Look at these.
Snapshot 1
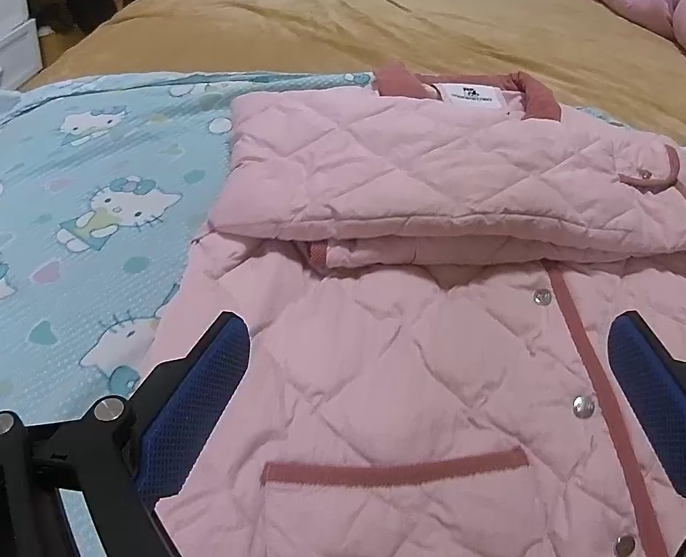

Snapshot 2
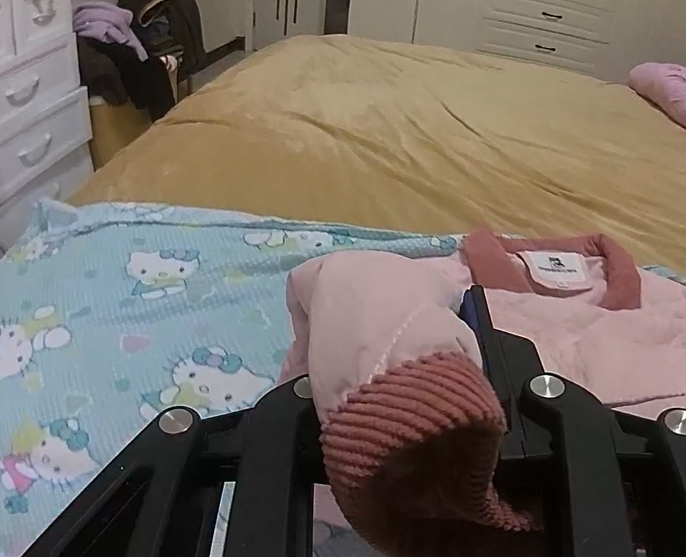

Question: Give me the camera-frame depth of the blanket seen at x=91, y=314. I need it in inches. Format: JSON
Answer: {"estimate_in": 17.3}

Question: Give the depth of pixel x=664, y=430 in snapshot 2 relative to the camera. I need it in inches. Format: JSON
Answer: {"estimate_in": 2.4}

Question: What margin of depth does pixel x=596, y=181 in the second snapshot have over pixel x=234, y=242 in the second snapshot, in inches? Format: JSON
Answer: {"estimate_in": 7.1}

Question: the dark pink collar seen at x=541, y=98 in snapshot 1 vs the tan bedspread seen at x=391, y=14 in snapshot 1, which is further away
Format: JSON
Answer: {"estimate": "tan bedspread"}

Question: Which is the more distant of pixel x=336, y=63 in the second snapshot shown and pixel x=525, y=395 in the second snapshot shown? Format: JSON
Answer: {"estimate": "pixel x=336, y=63 in the second snapshot shown"}

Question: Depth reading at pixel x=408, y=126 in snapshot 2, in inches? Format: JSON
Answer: {"estimate_in": 33.7}

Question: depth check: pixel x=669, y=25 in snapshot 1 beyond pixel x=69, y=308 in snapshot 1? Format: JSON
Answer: {"estimate": true}

